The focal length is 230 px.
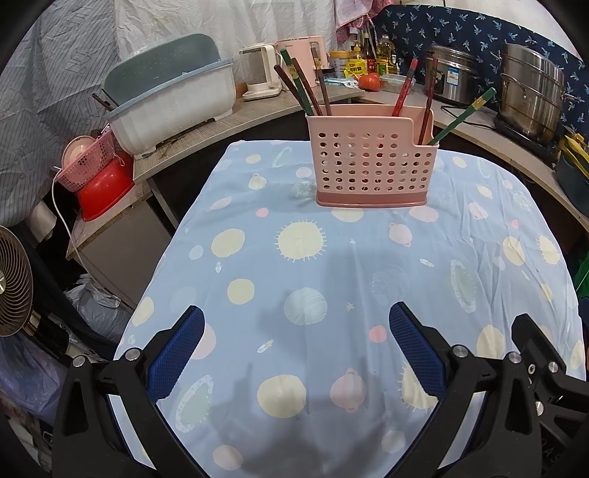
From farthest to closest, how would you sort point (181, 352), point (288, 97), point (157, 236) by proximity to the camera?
point (288, 97), point (157, 236), point (181, 352)

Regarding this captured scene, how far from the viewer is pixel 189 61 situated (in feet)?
1.767

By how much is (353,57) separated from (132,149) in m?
0.992

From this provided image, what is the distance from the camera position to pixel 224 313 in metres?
0.248

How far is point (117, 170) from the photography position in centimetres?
53.4

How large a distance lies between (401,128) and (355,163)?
8.2cm

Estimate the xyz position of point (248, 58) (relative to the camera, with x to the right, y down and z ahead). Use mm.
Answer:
(-177, -690, 650)

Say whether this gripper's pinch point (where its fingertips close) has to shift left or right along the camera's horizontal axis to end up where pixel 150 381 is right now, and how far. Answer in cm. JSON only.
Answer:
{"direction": "left", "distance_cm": 4.5}

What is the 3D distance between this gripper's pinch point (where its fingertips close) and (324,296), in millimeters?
129

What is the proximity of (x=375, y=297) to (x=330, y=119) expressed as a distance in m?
0.219

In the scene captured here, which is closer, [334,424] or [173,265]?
[334,424]

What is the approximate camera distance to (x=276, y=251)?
0.303 m

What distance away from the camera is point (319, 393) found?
0.178 meters

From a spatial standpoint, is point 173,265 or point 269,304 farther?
point 173,265

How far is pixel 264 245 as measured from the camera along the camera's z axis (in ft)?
1.027

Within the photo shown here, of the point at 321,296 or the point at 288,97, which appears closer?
the point at 321,296

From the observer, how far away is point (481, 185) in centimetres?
32.9

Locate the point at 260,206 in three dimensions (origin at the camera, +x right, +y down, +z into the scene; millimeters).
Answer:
(-57, -54, 369)

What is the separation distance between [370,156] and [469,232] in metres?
0.191

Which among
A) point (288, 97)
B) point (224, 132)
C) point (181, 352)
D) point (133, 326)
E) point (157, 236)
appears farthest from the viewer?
point (288, 97)

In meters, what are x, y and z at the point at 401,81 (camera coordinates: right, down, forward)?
(0.434, -0.641, 0.686)

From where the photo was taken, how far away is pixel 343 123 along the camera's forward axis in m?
0.250

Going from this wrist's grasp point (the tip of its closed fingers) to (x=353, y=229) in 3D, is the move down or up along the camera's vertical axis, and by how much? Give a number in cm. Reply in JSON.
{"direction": "up", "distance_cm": 4.7}

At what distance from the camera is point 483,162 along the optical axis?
1.195 feet

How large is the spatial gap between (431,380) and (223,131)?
2.013ft

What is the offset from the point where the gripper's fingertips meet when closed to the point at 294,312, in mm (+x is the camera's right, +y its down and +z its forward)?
(-1, 47, 112)

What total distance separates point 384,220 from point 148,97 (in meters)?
0.617
